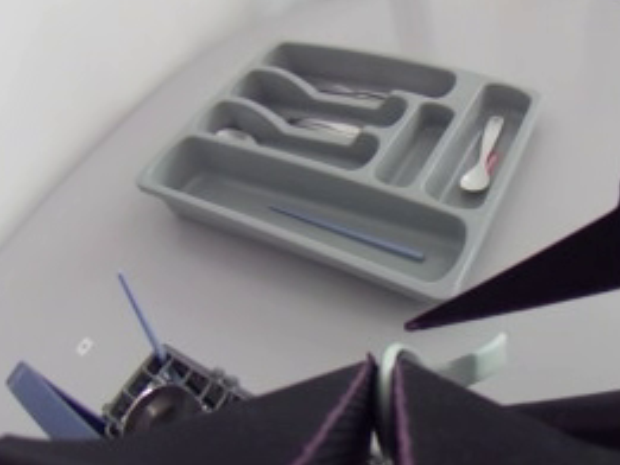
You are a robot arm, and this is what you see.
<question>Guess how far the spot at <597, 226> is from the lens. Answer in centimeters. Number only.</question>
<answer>11.3</answer>
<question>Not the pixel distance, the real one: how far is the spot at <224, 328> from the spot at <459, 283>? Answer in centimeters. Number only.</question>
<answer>21.5</answer>
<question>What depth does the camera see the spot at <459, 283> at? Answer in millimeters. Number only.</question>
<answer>411</answer>
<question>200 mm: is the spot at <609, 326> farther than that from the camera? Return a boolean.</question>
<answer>true</answer>
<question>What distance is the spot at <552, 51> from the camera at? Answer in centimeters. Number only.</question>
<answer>63.4</answer>
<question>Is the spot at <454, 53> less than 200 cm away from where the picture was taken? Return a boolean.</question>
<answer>true</answer>
